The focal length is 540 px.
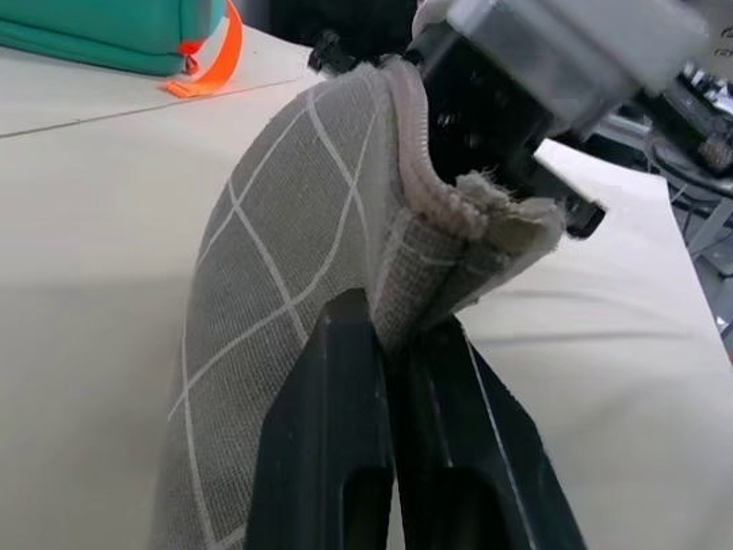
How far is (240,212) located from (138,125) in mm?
244

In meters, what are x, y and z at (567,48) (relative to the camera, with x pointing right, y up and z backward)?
(0.041, 0.046, -0.110)

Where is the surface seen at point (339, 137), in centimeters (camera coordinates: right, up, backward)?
(-0.6, 3.0, -11.6)

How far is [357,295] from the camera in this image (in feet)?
0.267

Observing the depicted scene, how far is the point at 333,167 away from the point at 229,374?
0.162 ft

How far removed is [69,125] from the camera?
30.7 cm

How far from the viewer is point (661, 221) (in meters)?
0.522

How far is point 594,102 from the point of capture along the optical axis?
0.380 feet

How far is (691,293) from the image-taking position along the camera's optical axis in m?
0.388

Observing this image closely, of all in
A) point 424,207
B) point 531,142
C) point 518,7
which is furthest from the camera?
point 531,142

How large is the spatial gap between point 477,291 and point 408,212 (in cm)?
1.5

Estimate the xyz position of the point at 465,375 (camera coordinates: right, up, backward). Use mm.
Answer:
(12, -12, -66)

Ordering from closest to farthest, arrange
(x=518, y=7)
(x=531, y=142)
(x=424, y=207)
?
(x=424, y=207) → (x=518, y=7) → (x=531, y=142)

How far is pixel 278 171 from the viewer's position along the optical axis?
5.30 inches

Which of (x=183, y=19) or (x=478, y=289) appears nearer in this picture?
(x=478, y=289)

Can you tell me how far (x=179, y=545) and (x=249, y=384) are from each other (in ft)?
0.104

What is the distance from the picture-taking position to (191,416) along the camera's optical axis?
0.113m

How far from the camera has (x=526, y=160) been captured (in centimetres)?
16.2

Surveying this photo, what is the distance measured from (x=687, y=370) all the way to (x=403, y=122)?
0.919 ft

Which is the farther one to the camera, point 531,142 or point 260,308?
point 531,142

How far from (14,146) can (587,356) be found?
0.311 m

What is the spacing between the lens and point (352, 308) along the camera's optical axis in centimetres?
7.5

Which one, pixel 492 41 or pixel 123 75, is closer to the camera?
pixel 492 41
